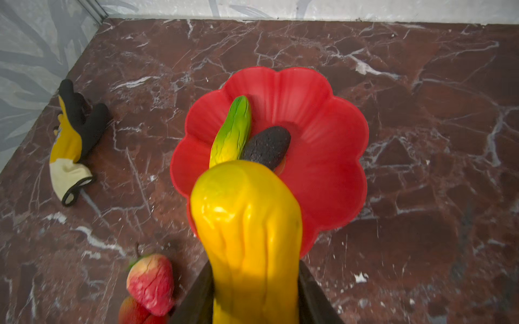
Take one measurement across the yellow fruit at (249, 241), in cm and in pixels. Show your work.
Physical size ≈ 4.2 cm
Edges: (201, 241), (300, 241)
Size in pixels = 300 - 201 = 99 px
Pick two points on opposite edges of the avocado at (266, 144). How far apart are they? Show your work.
Physical size ≈ 5.1 cm
Edges: (250, 138), (286, 152)
Size in pixels = √((286 - 250)² + (152 - 138)²) = 39 px
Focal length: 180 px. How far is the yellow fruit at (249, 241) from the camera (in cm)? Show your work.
Distance = focal length × physical size / size in pixels = 180 × 4.2 / 99 = 7.6 cm
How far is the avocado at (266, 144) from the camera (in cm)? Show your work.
Distance = focal length × physical size / size in pixels = 180 × 5.1 / 39 = 23.5 cm
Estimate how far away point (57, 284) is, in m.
0.286
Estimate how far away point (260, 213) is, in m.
0.073
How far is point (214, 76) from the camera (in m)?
0.364
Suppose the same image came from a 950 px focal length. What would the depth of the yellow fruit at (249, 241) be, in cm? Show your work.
Distance = focal length × physical size / size in pixels = 950 × 4.2 / 99 = 40.3 cm
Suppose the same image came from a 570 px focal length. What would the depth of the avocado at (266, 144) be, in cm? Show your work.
Distance = focal length × physical size / size in pixels = 570 × 5.1 / 39 = 74.5 cm
